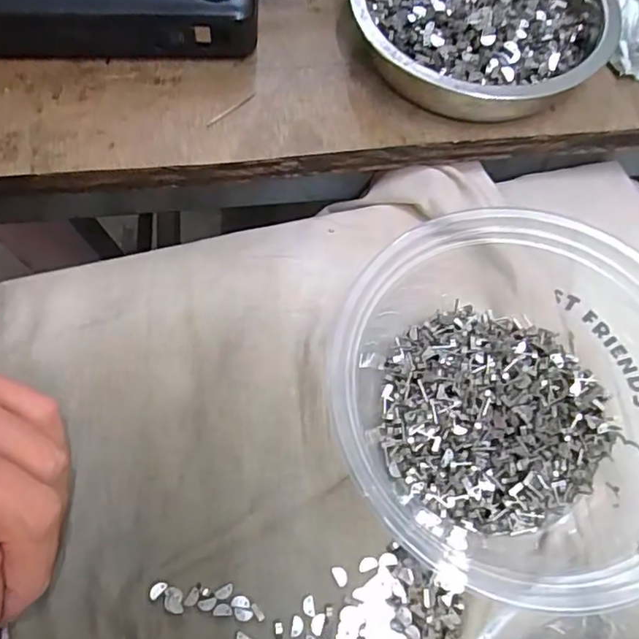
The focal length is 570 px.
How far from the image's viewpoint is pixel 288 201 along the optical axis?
0.321 meters

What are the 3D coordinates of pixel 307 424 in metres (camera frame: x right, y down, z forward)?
(-0.004, 0.041, 0.227)

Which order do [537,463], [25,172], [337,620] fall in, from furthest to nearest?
[25,172] > [537,463] > [337,620]

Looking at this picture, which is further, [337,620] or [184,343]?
[184,343]

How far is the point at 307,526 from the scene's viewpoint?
0.213m

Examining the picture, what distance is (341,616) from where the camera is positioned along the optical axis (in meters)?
0.201

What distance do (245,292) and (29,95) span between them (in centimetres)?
13.5

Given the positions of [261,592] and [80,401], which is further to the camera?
[80,401]

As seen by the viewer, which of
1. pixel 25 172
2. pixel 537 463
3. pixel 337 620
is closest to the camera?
pixel 337 620

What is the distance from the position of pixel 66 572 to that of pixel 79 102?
199 millimetres

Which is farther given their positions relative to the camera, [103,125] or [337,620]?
[103,125]

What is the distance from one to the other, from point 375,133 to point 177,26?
4.04 inches

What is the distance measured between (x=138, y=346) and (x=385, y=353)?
4.09 inches

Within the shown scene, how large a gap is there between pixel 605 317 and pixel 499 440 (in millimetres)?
90

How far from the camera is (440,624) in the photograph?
0.204 meters

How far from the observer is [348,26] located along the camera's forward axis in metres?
0.288

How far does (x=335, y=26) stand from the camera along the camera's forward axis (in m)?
0.292

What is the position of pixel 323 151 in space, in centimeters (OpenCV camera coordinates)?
(0.2, -7.5, 25.8)

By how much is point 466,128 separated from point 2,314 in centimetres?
22.5

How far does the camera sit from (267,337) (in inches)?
9.68

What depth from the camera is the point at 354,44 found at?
0.923ft

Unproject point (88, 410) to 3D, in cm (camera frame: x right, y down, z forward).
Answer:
(-9.1, 3.6, 23.0)

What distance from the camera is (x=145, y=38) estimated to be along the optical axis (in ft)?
0.877
